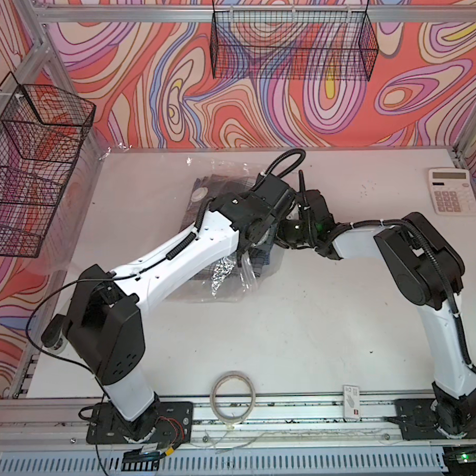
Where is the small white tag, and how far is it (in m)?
(350, 394), 0.769 m
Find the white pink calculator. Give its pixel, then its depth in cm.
(451, 189), 109.2 cm
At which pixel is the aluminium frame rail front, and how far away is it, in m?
(347, 438), 0.731 m
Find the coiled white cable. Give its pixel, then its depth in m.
(229, 420), 0.744 m
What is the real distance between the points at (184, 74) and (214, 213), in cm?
62.5
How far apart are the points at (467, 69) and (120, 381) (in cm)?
109.7
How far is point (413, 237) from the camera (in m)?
0.65
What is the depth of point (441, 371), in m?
0.66
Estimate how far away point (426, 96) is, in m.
1.12
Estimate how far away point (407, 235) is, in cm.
64.6
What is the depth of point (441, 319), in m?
0.59
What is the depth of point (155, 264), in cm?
48.3
